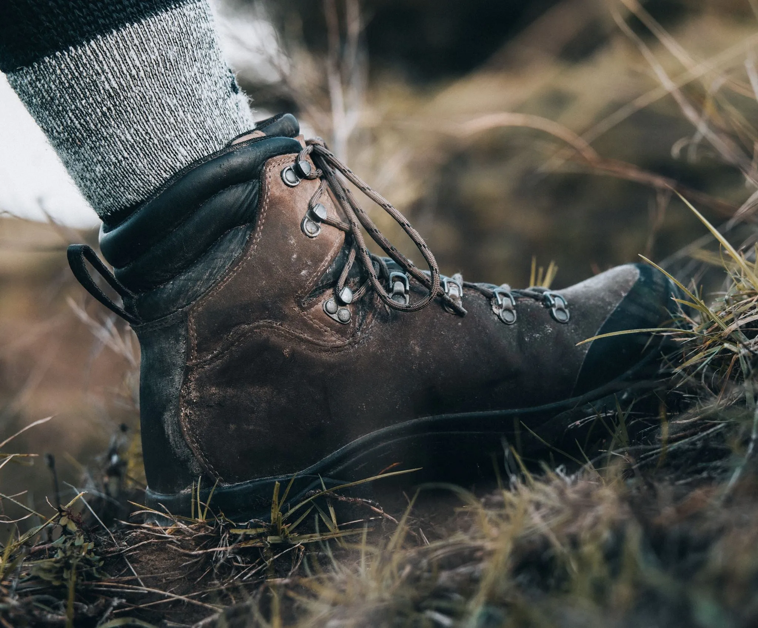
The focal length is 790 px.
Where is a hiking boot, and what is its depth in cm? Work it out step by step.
Pixel: (337, 333)
Endpoints: (78, 278), (656, 360)
Span in the image = √((656 - 78)² + (360 - 278)²) = 584 px
True span ≈ 30.5 cm
Depth = focal length × true span / span in the image = 790 × 30.5 / 584 = 41.3 cm
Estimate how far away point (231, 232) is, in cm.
40.8
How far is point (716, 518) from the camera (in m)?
0.28
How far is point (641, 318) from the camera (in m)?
0.46
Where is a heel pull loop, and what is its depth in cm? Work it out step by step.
Pixel: (90, 283)
Endpoints: (69, 245), (137, 324)
Span in the image = √((137 - 69)² + (324 - 245)²) = 104 px
True span ≈ 5.3 cm
Depth = focal length × true span / span in the image = 790 × 5.3 / 104 = 40.3 cm
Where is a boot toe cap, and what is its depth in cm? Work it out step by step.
Pixel: (624, 318)
Endpoints: (581, 394), (666, 277)
Span in the image = √((666 - 581)² + (394 - 277)²) = 145 px
True span ≈ 8.4 cm
Depth = focal length × true span / span in the image = 790 × 8.4 / 145 = 45.8 cm
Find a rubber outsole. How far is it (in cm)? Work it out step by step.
Pixel: (407, 452)
Endpoints: (149, 505), (642, 384)
Span in the image = √((642 - 149)² + (505 - 384)²) = 508 px
True span ≈ 27.7 cm
Depth = focal length × true span / span in the image = 790 × 27.7 / 508 = 43.1 cm
